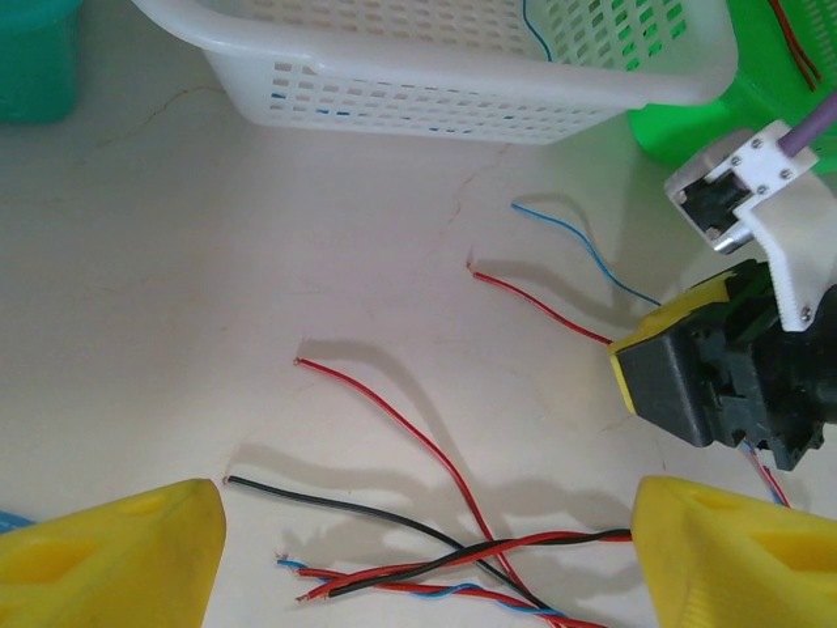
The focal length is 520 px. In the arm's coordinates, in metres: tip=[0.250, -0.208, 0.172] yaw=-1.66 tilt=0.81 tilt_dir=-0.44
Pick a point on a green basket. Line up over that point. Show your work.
Green basket: at (658, 127)
Spot straight below the gripper: (314, 486)
Offset right in the image ≈ 0.199 m
Offset up in the image ≈ 0.211 m
Image right, in the arm's axes = (cos(yaw), sin(yaw)) = (cos(-1.66), sin(-1.66)) = (-0.089, -0.996)
Image up, in the arm's axes = (-sin(yaw), cos(yaw)) = (0.996, -0.089)
Move = offset right · image right + offset up · image up = 0.199 · (-0.089, -0.996) + 0.211 · (0.996, -0.089) = (0.192, -0.217) m
New position = tip + move = (0.250, -0.208) + (0.192, -0.217) = (0.442, -0.425) m
Length of the move = √(0.192² + (-0.217)²) = 0.290 m
Lined up already (within 0.02 m)? 0.290 ≥ 0.02, so no
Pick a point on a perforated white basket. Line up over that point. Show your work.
Perforated white basket: at (451, 68)
Spot straight below the gripper: (314, 486)
Offset right in the image ≈ 0.028 m
Offset up in the image ≈ 0.146 m
Image right, in the arm's axes = (cos(yaw), sin(yaw)) = (cos(-1.66), sin(-1.66)) = (-0.089, -0.996)
Image up, in the arm's axes = (-sin(yaw), cos(yaw)) = (0.996, -0.089)
Move = offset right · image right + offset up · image up = 0.028 · (-0.089, -0.996) + 0.146 · (0.996, -0.089) = (0.143, -0.041) m
New position = tip + move = (0.250, -0.208) + (0.143, -0.041) = (0.393, -0.249) m
Length of the move = √(0.143² + (-0.041)²) = 0.149 m
Lined up already (within 0.02 m)? 0.149 ≥ 0.02, so no
